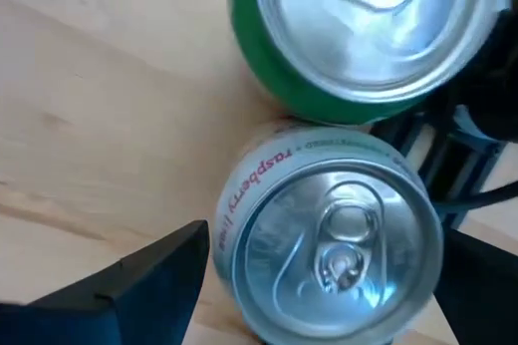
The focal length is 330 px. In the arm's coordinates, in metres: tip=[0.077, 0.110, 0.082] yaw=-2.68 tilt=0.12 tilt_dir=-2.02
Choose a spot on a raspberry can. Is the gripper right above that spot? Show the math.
Raspberry can: at (327, 244)
Where the gripper would land: (320, 234)
Error right in the image ≈ -0.003 m
Error up in the image ≈ 0.008 m, after correcting for the viewing angle (in raw pixels, the point is below the landing spot)
Image right, in the arm's axes = (cos(yaw), sin(yaw)) = (cos(-2.68), sin(-2.68)) = (-0.895, -0.445)
Image up, in the arm's axes = (-sin(yaw), cos(yaw)) = (0.445, -0.895)
Move = error right × image right + error up × image up = -0.003 × (-0.895, -0.445) + 0.008 × (0.445, -0.895) = (0.006, -0.006) m
Goal = tip + move = (0.077, 0.110) + (0.006, -0.006) = (0.083, 0.104) m
Length of the move = √(0.006² + (-0.006)²) = 0.008 m
Lined up (within 0.02 m)? 0.008 < 0.02, so yes
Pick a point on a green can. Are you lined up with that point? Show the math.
Green can: at (371, 50)
Where the gripper would land: (320, 234)
Error right in the image ≈ 0.007 m
Error up in the image ≈ 0.056 m
Image right, in the arm's axes = (cos(yaw), sin(yaw)) = (cos(-2.68), sin(-2.68)) = (-0.895, -0.445)
Image up, in the arm's axes = (-sin(yaw), cos(yaw)) = (0.445, -0.895)
Move = error right × image right + error up × image up = 0.007 × (-0.895, -0.445) + 0.056 × (0.445, -0.895) = (0.019, -0.053) m
Goal = tip + move = (0.077, 0.110) + (0.019, -0.053) = (0.096, 0.057) m
Length of the move = √(0.019² + (-0.053)²) = 0.056 m
Lined up (within 0.02 m)? 0.056 ≥ 0.02, so no
